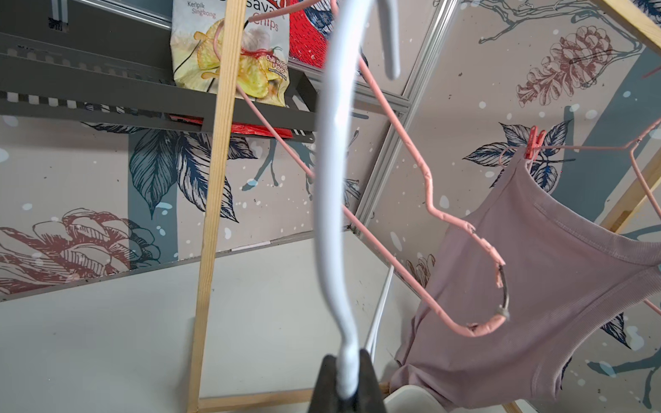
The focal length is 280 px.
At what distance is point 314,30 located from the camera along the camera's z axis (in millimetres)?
582

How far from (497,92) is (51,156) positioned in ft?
2.856

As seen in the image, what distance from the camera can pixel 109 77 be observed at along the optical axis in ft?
0.947

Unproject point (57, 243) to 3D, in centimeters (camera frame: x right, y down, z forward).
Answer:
(-46.3, 5.8, 49.5)

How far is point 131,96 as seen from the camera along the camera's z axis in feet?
1.016

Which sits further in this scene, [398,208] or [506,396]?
[398,208]

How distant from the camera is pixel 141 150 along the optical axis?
0.517 metres

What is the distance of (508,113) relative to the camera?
2.142ft

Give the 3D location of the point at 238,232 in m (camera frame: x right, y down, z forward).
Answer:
(-0.234, 0.062, 0.733)

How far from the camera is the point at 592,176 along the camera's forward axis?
0.553 meters

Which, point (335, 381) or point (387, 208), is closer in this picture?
point (335, 381)

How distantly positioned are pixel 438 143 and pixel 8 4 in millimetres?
798

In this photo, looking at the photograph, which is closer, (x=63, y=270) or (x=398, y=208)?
(x=63, y=270)

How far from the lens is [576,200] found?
1.888 feet

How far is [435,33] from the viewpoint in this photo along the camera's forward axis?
29.34 inches

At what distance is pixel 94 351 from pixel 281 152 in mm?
490

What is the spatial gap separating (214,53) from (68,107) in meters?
0.178

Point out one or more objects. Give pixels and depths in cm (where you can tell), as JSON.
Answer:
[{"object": "red-pink peg", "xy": [534, 142], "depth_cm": 48.6}, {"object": "white hanger", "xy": [334, 176]}, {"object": "pink hanger", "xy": [583, 147]}]
